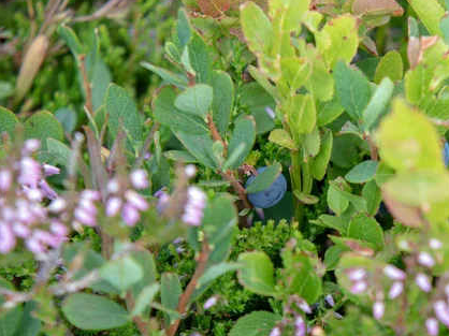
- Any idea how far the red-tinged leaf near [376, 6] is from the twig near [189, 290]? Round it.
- About 3 inches
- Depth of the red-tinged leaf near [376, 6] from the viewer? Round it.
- About 10 inches
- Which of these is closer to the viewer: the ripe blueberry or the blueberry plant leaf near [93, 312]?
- The blueberry plant leaf
